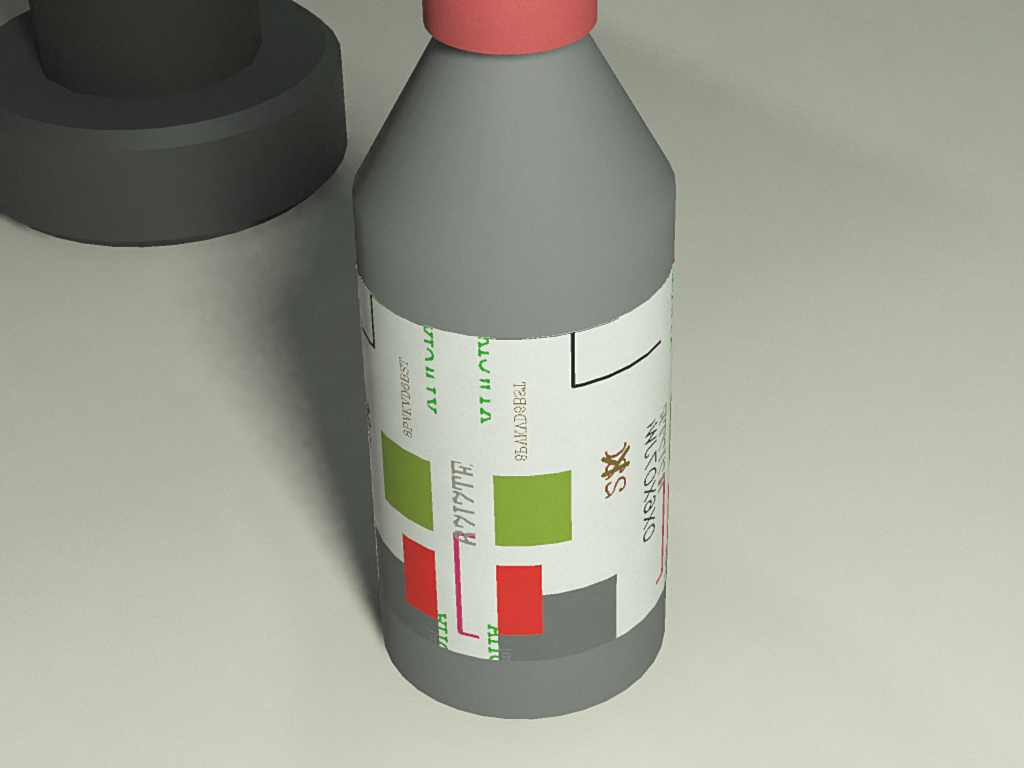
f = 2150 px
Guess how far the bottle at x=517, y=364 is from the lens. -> roughly 37.5 cm
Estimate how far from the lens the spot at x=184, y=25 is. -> roughly 56.6 cm
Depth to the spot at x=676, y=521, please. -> roughly 47.3 cm
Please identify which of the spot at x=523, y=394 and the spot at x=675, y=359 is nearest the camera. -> the spot at x=523, y=394
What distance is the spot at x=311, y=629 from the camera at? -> roughly 44.5 cm
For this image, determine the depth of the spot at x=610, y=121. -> roughly 37.0 cm
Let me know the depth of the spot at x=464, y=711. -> roughly 42.3 cm
